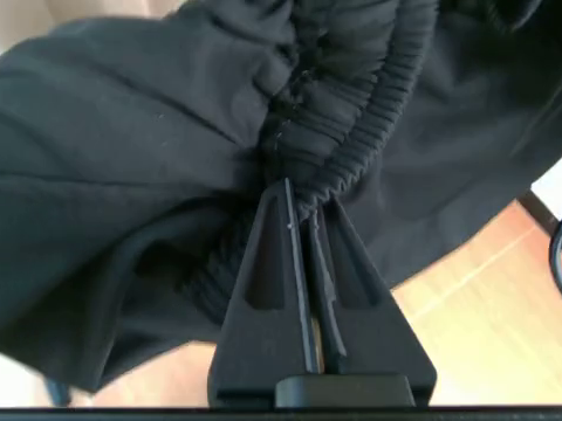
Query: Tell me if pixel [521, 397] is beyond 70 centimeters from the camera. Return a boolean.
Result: true
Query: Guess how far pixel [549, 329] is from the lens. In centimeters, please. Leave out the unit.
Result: 132.1
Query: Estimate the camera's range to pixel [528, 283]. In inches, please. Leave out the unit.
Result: 54.7
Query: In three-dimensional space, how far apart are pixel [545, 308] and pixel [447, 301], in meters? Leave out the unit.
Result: 0.362
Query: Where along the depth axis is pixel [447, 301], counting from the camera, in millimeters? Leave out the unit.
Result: 1316
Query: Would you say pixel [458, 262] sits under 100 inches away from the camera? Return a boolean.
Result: true
